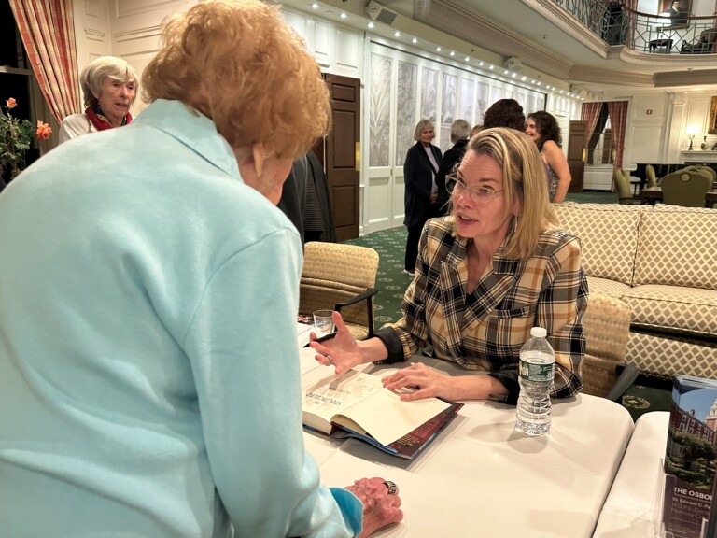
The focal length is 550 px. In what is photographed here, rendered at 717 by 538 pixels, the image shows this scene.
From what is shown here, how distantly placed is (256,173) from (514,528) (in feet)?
2.37

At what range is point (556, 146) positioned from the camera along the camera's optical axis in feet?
15.4

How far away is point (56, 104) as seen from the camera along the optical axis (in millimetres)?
5449

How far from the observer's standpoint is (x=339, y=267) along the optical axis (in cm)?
287

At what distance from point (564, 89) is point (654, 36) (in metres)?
3.52

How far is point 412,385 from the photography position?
136 centimetres

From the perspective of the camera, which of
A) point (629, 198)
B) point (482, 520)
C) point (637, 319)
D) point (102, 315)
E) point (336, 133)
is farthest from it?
point (629, 198)

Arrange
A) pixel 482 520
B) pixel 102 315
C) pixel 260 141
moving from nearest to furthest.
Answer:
pixel 102 315 < pixel 260 141 < pixel 482 520

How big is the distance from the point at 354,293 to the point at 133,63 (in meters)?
4.43

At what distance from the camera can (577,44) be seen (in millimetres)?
11758

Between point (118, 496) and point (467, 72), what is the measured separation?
11.1 metres

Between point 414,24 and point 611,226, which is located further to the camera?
point 414,24

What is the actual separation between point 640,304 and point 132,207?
3.51 m

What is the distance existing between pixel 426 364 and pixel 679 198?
307 inches

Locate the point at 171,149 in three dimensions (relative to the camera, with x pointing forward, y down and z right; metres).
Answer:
(0.63, -0.14, -0.21)

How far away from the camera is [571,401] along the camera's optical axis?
4.64 ft

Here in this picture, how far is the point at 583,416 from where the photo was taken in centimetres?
134

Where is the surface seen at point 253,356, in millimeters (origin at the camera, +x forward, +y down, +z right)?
(585, 93, -112)

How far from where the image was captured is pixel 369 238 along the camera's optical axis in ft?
27.1

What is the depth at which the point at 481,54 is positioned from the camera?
10.3 meters

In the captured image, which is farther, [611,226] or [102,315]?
[611,226]

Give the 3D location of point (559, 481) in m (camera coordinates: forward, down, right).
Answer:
(1.06, 0.41, 0.39)
